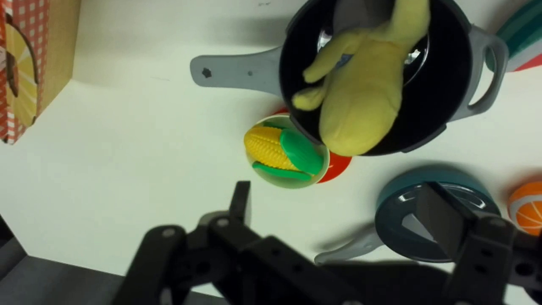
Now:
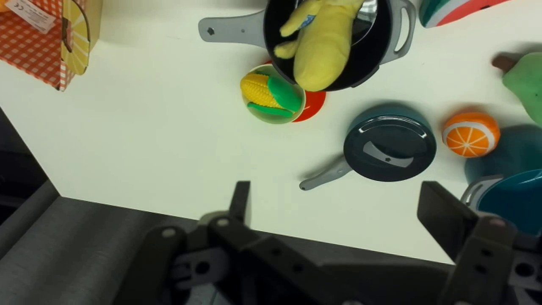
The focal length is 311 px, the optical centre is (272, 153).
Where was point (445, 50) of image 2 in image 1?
[516, 101]
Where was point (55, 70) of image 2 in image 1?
[3, 120]
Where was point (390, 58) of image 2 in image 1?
[463, 114]
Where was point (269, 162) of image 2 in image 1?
[277, 228]
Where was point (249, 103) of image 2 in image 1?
[255, 163]
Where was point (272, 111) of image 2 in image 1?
[285, 174]
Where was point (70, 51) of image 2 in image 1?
[16, 96]
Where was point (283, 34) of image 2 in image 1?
[307, 79]
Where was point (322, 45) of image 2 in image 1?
[364, 95]
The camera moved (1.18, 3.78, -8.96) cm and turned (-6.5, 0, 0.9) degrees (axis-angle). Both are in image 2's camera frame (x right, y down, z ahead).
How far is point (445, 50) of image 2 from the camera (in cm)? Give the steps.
In image 1: (516, 101)
Lens distortion: small
With the camera's turn undone = (516, 101) rotated by (6.5, 0, -0.9) degrees = (521, 60)
Parallax in x = 521 - 445 = 76 px
Pixels from centre = 521 - 272 = 249 px
Depth = (focal length · move right - pixels from centre · move ahead) / parallax = (311 · 1.18 - 249 · (-8.96)) / 76 = (366.98 - (-2231.04)) / 76 = 2598.02 / 76 = 34.2 cm
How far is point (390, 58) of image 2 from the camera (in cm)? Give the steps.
In image 1: (463, 114)
Lens distortion: small
With the camera's turn undone = (463, 114) rotated by (6.5, 0, -0.9) degrees = (466, 74)
Parallax in x = 466 - 390 = 76 px
Pixels from centre = 466 - 272 = 194 px
Depth = (focal length · move right - pixels from centre · move ahead) / parallax = (311 · 1.18 - 194 · (-8.96)) / 76 = (366.98 - (-1738.24)) / 76 = 2105.22 / 76 = 27.7 cm
